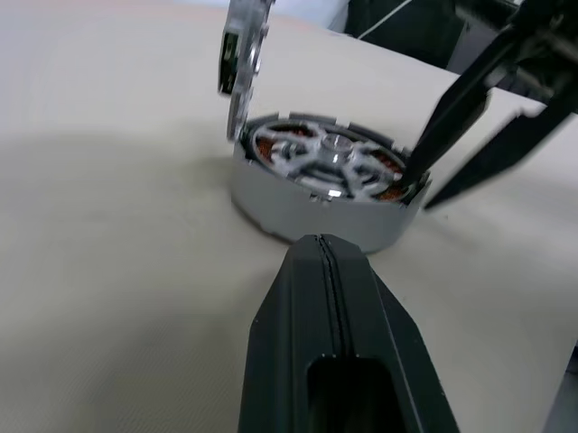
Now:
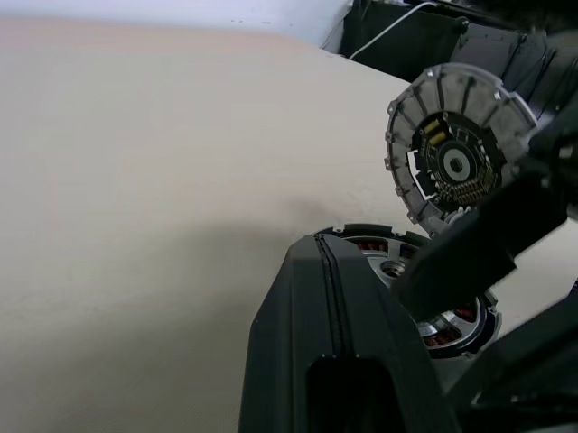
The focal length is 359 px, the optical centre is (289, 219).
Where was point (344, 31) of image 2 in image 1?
[348, 15]
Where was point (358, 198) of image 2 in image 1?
hidden
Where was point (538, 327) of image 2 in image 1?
on the gripper
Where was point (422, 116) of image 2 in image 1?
moved
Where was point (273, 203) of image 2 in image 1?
hidden
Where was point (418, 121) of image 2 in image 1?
moved
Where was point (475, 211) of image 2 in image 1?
moved
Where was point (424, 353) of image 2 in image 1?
on the gripper
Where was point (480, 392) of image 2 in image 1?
on the gripper
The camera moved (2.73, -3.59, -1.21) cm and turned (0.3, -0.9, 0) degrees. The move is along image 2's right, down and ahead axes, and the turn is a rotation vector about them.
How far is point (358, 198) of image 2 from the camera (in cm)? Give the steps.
Match in image 1: hidden, so can't triangulate
Depth by eye ≈ 27.8 cm
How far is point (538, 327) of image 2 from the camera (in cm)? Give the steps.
Match in image 1: it moves with the camera, so can't triangulate
Depth by eye ≈ 9.1 cm
